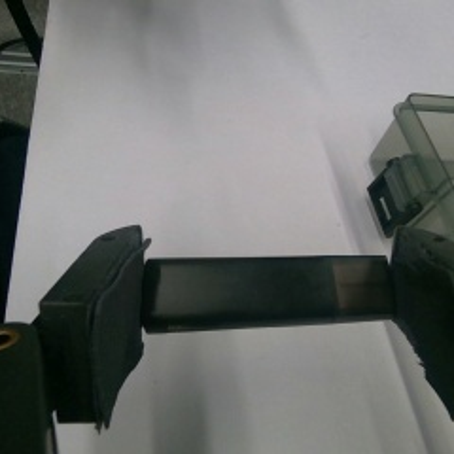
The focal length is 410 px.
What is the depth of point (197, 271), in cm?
8.6
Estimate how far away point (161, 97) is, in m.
0.21
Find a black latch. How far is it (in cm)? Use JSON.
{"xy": [392, 193], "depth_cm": 17.8}
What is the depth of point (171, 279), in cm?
8.6
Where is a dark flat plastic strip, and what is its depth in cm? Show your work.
Position in the image: (263, 294)
Endpoints: (266, 258), (267, 326)
Size in pixels = sqrt((267 - 266)**2 + (326 - 258)**2) = 68 px
Physical size ~ 1.4 cm
Depth = focal length * physical size / size in pixels = 410 * 1.4 / 68 = 8.4 cm
